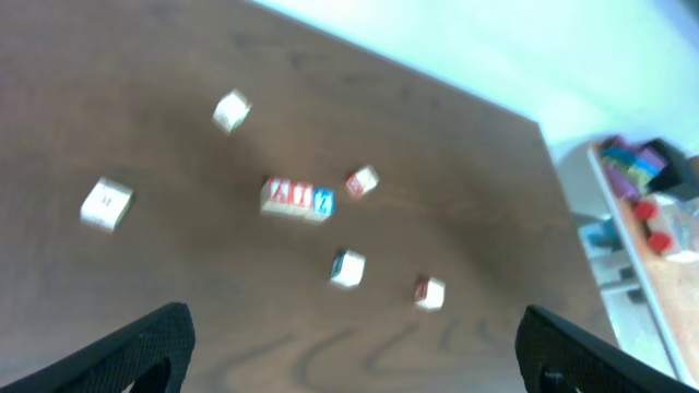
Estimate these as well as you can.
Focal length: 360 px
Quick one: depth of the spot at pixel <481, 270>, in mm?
Approximately 642 millimetres.
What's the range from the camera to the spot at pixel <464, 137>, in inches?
Approximately 31 inches.
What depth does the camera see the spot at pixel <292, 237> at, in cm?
Approximately 46 centimetres.
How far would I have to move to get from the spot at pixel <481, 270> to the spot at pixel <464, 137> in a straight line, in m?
Approximately 0.30 metres.
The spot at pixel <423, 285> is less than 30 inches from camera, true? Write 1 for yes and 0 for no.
1
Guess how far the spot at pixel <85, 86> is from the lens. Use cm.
Approximately 39 centimetres.
